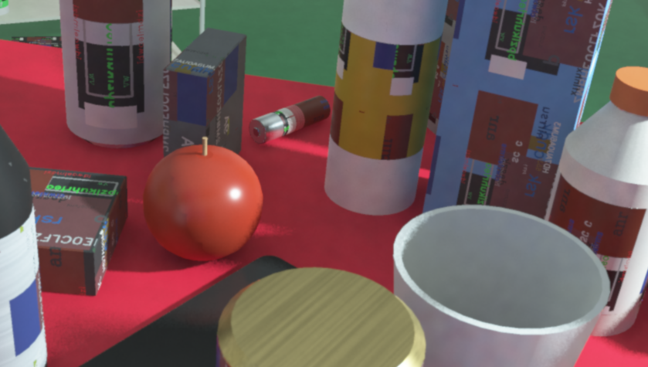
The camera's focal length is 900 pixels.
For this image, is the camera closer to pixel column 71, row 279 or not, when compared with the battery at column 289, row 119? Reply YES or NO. YES
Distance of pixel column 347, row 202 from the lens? about 22.4 inches
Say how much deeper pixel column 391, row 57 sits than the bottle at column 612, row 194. about 2.8 inches
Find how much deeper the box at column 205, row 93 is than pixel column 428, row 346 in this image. about 6.8 inches
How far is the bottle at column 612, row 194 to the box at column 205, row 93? about 9.2 inches
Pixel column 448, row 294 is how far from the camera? about 16.3 inches
